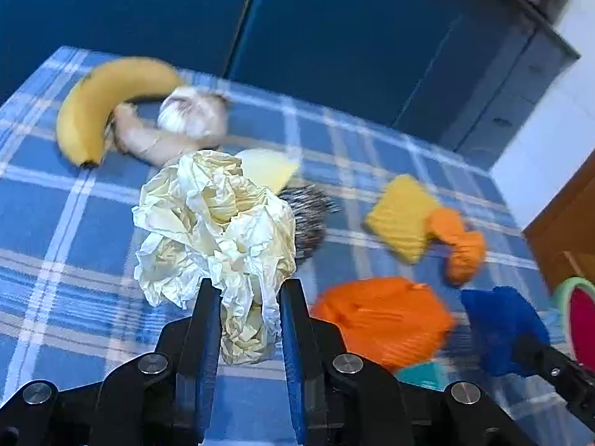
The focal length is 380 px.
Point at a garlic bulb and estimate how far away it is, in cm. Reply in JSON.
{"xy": [192, 113], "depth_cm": 27.9}
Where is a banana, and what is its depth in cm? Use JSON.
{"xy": [116, 82], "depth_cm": 28.1}
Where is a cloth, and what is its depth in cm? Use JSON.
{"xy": [9, 286], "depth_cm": 17.2}
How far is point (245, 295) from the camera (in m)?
0.108
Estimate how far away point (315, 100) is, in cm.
73.4
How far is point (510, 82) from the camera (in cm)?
95.2
